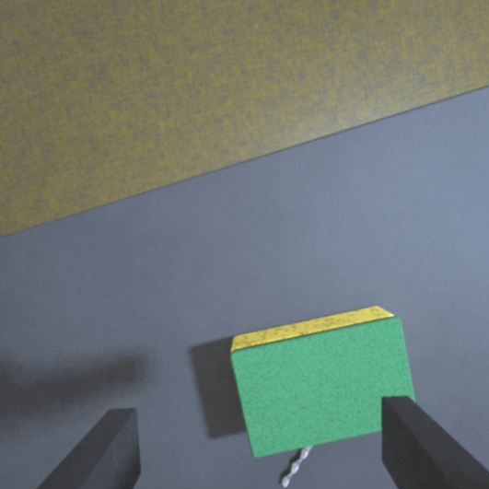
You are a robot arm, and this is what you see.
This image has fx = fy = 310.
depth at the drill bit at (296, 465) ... 23 cm.
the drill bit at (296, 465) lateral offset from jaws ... Right by 3 cm.
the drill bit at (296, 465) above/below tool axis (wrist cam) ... Down by 10 cm.
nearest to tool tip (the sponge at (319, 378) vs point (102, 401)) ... The sponge at (319, 378).
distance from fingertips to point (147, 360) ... 15 cm.
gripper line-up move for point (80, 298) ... Left by 12 cm, up by 2 cm.
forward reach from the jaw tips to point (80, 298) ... 12 cm.
